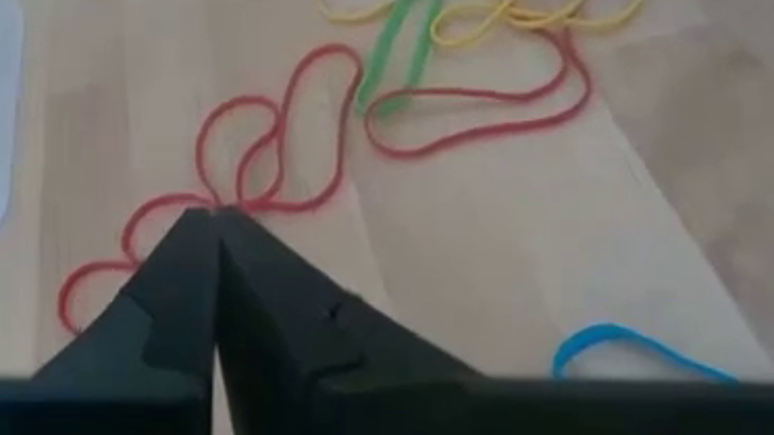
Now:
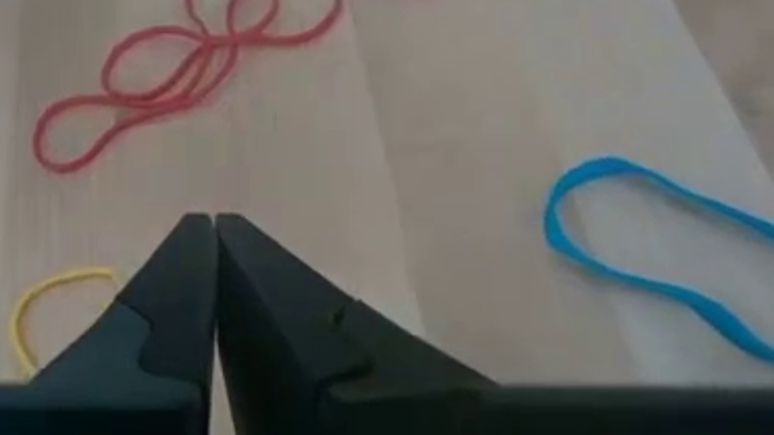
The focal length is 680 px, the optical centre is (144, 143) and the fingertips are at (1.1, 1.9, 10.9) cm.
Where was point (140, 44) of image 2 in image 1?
[156, 211]
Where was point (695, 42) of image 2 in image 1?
[672, 208]
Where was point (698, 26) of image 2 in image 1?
[672, 192]
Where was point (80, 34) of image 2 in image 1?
[100, 200]
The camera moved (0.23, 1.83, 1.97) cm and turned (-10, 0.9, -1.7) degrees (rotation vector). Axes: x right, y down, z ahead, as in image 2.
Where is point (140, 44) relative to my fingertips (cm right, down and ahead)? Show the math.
In image 1: (156, 211)
Lens distortion: small
With the camera's turn undone = (156, 211) rotated by (10, -0.9, 1.7) degrees = (145, 92)
Shift in y = 92 - 44 = 48 px
Pixels from centre = 92 - 143 = -51 px
Depth = (focal length * move down - pixels from centre * move ahead) / shift = (680 * 1.83 - (-51) * 1.97) / 48 = (1244.4 - (-100.47)) / 48 = 1344.87 / 48 = 28.0 cm
Right of the camera = (x - centre x) * depth / focal length = (140 - 144) * 28.0 / 680 = -0.2 cm
Down from the camera = (y - centre y) * depth / focal length = (44 - 143) * 28.0 / 680 = -4.1 cm
From the fingertips = (right, down, depth) - fingertips = (-0.2, -4.1, 28.0) - (1.1, 1.9, 10.9) = (-1.3, -6.0, 17.1) cm
Would the fingertips close on that exact spot? no
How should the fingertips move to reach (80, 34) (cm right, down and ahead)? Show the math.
In image 1: (100, 200)
Lens distortion: small
With the camera's turn undone = (100, 200) rotated by (10, -0.9, 1.7) degrees = (89, 80)
Shift in y = 80 - 34 = 46 px
Pixels from centre = 80 - 143 = -63 px
Depth = (focal length * move down - pixels from centre * move ahead) / shift = (680 * 1.83 - (-63) * 1.97) / 46 = (1244.4 - (-124.11)) / 46 = 1368.51 / 46 = 29.8 cm
Right of the camera = (x - centre x) * depth / focal length = (80 - 144) * 29.8 / 680 = -2.8 cm
Down from the camera = (y - centre y) * depth / focal length = (34 - 143) * 29.8 / 680 = -4.8 cm
From the fingertips = (right, down, depth) - fingertips = (-2.8, -4.8, 29.8) - (1.1, 1.9, 10.9) = (-3.9, -6.7, 18.9) cm
Would the fingertips close on that exact spot? no
